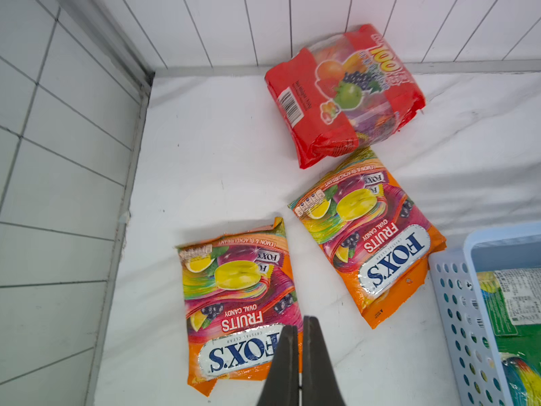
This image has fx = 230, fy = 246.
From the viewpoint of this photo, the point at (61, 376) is 0.28 m away.
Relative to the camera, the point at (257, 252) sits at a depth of 0.26 m.
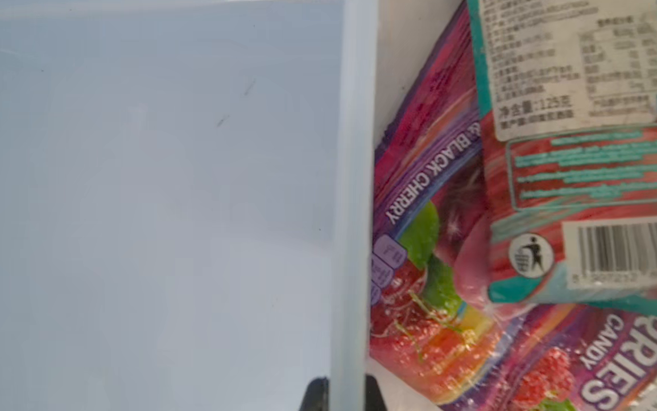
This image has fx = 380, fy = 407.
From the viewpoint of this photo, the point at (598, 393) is 0.13 m away.
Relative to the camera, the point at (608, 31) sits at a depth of 0.11 m.
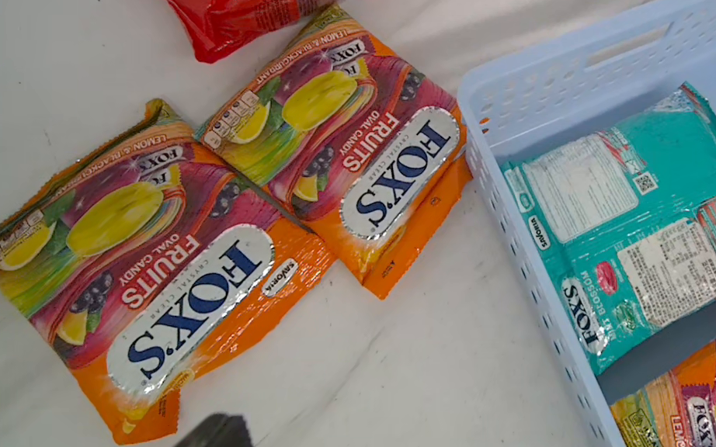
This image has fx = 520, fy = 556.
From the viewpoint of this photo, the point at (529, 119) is 0.34 m away.
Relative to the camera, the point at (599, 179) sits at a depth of 0.31 m.
